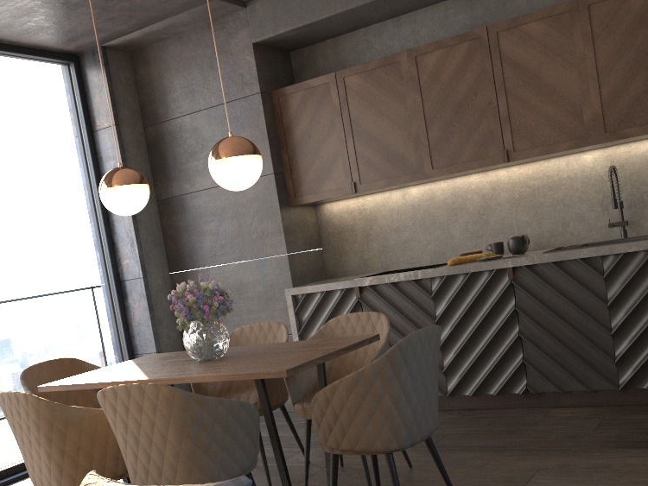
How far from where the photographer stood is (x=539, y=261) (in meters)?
4.59

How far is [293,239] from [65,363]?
206 cm

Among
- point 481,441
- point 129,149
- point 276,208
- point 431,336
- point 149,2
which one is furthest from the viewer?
point 129,149

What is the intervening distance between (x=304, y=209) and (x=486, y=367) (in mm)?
1953

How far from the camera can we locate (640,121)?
4474 mm

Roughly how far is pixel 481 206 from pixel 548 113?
87 centimetres

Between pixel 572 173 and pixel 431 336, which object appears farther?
pixel 572 173

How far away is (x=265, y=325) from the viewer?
14.4ft

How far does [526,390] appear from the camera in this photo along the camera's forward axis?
15.4 ft

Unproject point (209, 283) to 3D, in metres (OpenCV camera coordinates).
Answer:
(-0.54, 0.19, 3.60)

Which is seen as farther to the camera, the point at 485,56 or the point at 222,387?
the point at 485,56

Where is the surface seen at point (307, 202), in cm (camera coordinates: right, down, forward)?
(-12, -30, 572)

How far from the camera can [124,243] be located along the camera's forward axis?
608 cm

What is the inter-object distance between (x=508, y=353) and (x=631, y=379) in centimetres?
75

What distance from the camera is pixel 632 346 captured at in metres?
4.35

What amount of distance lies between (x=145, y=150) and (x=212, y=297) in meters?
3.10

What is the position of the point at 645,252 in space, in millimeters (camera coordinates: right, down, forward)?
(1824, 54, 4296)

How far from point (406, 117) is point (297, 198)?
105cm

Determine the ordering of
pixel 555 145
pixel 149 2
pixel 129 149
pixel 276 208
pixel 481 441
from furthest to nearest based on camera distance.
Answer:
1. pixel 129 149
2. pixel 276 208
3. pixel 149 2
4. pixel 555 145
5. pixel 481 441

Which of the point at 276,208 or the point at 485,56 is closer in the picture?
the point at 485,56

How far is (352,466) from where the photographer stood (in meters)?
4.09

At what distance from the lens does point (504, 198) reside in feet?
17.3

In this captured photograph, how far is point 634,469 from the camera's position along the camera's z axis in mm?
3330
